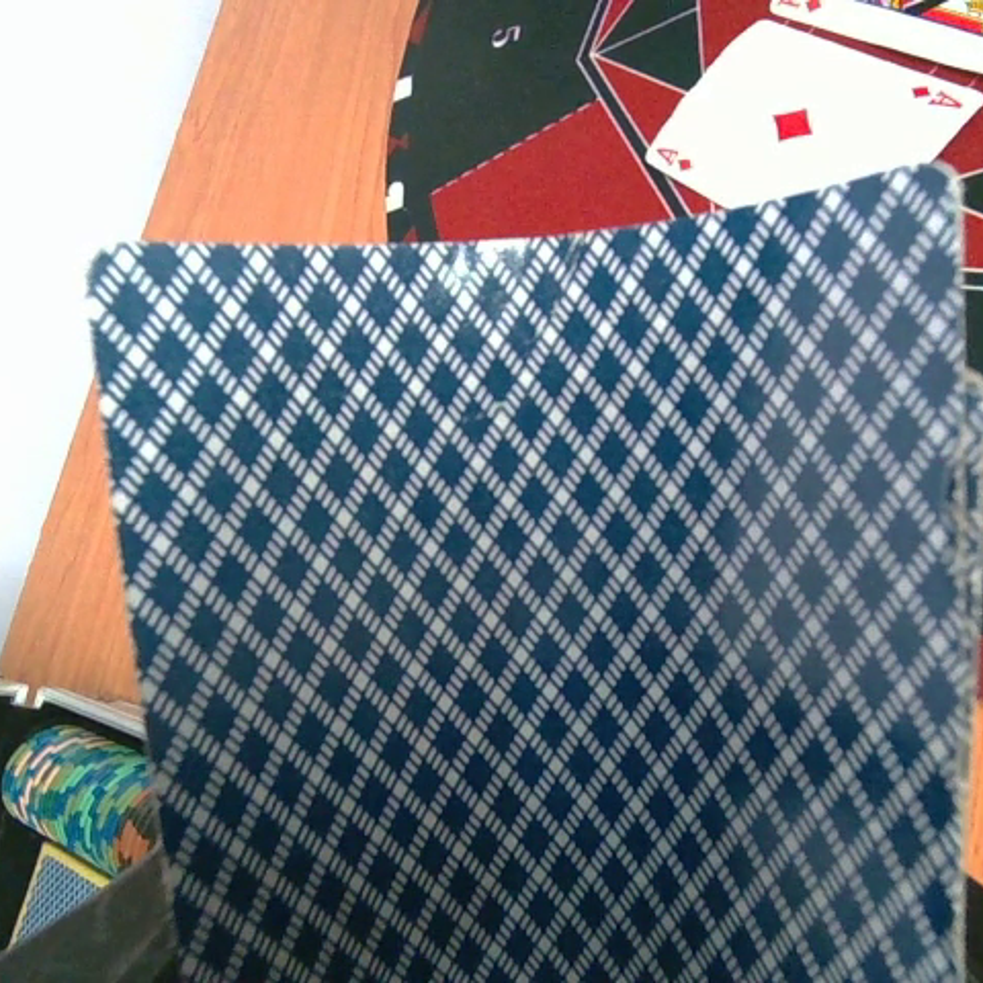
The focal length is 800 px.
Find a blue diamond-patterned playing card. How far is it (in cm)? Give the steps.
Location: (556, 558)
Edges: (139, 650), (978, 570)
Size in pixels = √((978 - 139)² + (650 - 570)²) = 843 px
True size ≈ 5.8 cm
Distance from the camera = focal length · true size / size in pixels = 800 · 5.8 / 843 = 5.5 cm
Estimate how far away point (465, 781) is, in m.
0.060
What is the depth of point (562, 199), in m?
0.293
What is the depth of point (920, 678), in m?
0.053
